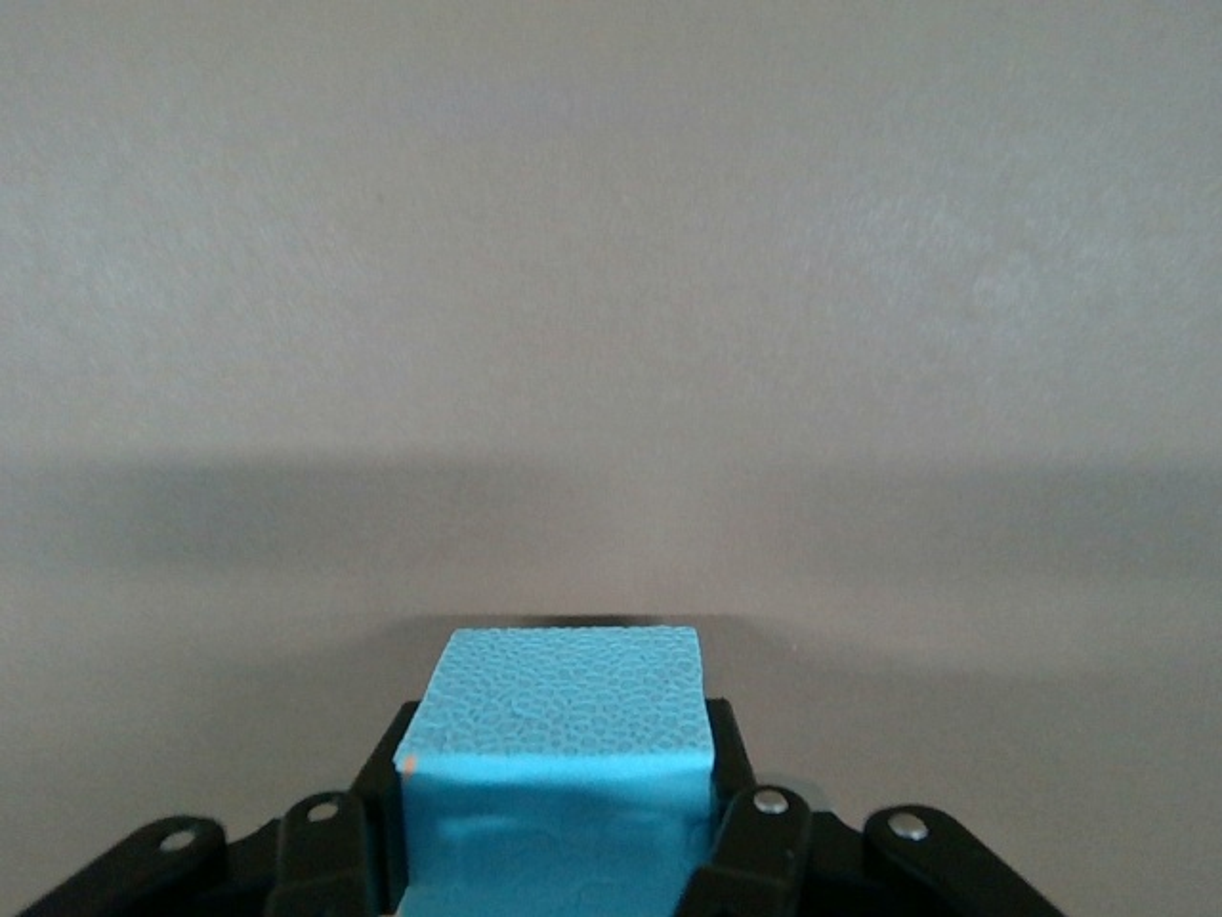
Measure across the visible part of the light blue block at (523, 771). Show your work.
True span ≈ 5.1 cm
Endpoints: (401, 771), (711, 771)
Span in the image = 711 - 401 = 310 px
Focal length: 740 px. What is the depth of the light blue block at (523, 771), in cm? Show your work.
Depth = focal length * true span / span in the image = 740 * 5.1 / 310 = 12.2 cm
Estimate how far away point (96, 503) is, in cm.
20.6
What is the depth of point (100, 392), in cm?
20.3
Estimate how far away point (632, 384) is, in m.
0.198
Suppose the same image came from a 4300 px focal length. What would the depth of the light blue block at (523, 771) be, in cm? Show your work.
Depth = focal length * true span / span in the image = 4300 * 5.1 / 310 = 70.7 cm
